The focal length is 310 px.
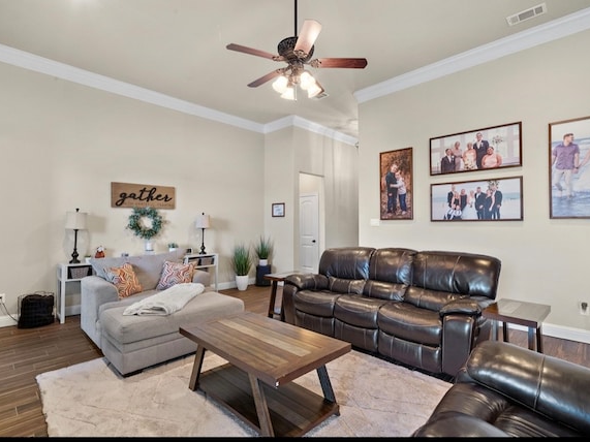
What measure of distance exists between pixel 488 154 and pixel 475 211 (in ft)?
2.30

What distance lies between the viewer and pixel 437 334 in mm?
2364

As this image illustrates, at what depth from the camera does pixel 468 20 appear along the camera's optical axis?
310cm

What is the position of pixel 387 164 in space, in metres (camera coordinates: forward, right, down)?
(4.58, 1.41, -0.85)

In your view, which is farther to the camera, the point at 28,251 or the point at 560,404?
the point at 28,251

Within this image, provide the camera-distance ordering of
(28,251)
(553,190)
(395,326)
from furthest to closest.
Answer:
(28,251) > (553,190) > (395,326)

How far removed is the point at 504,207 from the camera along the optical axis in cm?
351

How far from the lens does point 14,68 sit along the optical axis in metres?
3.82

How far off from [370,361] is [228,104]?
15.1 ft

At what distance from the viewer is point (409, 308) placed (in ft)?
8.95

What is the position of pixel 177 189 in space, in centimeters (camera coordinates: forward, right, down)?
(521, -197, -53)

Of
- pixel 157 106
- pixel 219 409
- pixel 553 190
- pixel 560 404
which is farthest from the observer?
pixel 157 106

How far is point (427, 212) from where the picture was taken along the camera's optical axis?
13.7 feet

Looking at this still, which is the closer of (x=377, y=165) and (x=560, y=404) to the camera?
(x=560, y=404)

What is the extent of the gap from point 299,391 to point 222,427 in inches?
20.7

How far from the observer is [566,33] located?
3122mm

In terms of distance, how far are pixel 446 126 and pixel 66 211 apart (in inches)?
203

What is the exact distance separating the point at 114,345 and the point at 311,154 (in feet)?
16.1

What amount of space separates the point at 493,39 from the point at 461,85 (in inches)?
22.1

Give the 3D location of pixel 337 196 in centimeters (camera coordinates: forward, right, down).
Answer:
(712, 100, -57)

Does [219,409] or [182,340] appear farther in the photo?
[182,340]

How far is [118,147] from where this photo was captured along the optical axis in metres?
4.62

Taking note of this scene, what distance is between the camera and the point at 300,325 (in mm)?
3430
